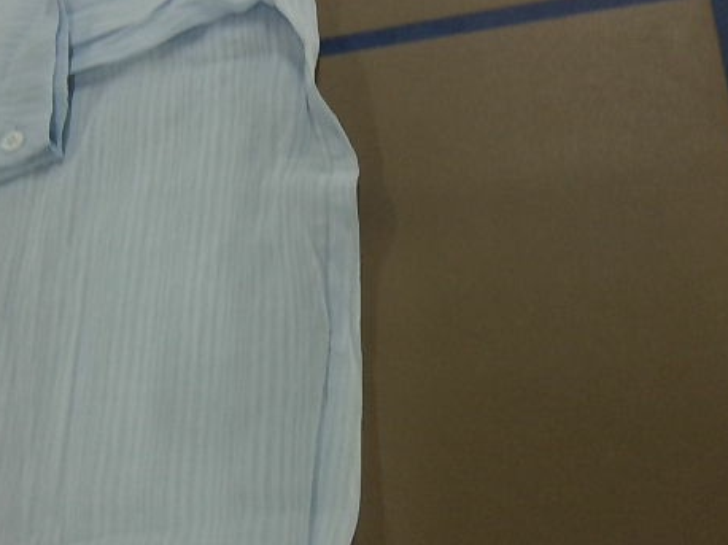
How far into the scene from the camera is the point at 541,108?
31.2cm

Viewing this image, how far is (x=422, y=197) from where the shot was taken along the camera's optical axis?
312mm

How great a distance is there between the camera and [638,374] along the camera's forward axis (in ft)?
0.903

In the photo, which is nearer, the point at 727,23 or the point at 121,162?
the point at 727,23

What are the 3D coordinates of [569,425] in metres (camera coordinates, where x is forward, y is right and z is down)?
(0.275, 0.076, 0.056)

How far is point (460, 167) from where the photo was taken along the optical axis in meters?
0.312

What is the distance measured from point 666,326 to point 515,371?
57mm

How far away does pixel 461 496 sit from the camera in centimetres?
27.7

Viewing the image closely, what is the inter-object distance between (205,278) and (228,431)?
6.7 centimetres

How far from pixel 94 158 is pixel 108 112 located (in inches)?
0.98

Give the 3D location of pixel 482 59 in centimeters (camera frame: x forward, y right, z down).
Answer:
(32.4, 5.2, -9.4)

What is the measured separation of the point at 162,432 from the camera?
1.007 feet

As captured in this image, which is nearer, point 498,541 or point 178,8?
point 498,541

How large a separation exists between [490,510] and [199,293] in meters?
0.149

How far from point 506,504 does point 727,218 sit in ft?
0.447

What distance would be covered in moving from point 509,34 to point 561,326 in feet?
0.434

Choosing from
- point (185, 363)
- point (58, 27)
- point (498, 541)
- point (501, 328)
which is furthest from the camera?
point (58, 27)

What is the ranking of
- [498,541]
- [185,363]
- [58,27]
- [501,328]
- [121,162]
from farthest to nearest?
[58,27] → [121,162] → [185,363] → [501,328] → [498,541]

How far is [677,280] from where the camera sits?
28.1 cm

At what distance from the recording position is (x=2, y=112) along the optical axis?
1.209ft

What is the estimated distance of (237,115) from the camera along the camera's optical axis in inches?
13.44

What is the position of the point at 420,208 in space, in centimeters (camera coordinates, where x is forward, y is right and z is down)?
(31.1, 2.4, -2.7)

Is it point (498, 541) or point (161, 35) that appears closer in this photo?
point (498, 541)
